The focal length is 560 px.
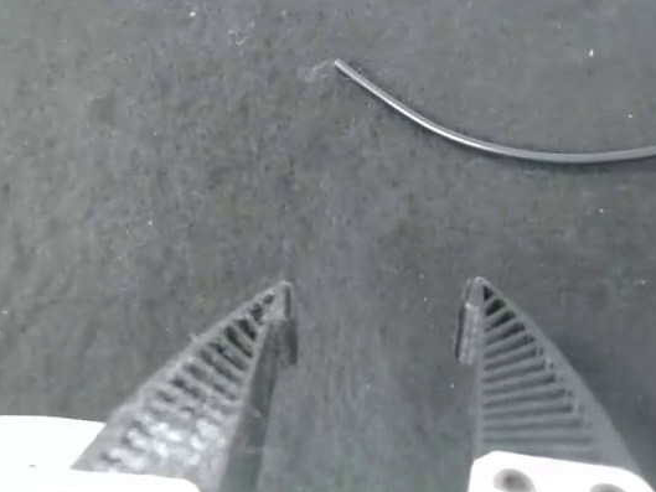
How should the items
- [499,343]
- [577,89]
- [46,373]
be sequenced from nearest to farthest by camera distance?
[499,343] < [577,89] < [46,373]

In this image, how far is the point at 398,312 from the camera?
15.7 centimetres

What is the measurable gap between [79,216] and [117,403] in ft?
0.196

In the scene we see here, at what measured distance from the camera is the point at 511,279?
0.152 meters

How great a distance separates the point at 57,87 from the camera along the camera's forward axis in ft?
0.632

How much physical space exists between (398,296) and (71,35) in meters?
0.143

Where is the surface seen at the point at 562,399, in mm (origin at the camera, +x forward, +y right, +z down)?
(94, 39, 26)

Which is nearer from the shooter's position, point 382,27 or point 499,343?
point 499,343

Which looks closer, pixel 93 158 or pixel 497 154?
pixel 497 154

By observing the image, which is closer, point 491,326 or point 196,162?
point 491,326

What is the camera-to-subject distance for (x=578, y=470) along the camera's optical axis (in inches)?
3.10

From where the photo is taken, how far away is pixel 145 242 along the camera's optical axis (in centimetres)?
17.7

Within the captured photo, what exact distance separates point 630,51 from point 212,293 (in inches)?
5.45

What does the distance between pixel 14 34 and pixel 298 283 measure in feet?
0.450

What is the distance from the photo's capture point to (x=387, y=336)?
0.513ft

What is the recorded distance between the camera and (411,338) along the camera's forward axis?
6.10 inches

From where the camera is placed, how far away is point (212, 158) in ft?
0.579

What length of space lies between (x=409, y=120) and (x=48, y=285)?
0.123m

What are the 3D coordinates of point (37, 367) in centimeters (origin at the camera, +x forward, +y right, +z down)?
(17.7, -8.8, 3.7)

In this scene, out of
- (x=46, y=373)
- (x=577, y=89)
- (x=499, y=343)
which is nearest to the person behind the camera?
(x=499, y=343)

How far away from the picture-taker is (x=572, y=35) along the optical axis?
15.9 centimetres

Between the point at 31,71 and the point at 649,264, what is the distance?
20.3 cm

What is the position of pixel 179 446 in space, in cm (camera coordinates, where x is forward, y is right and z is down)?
(8.5, -2.2, 3.0)
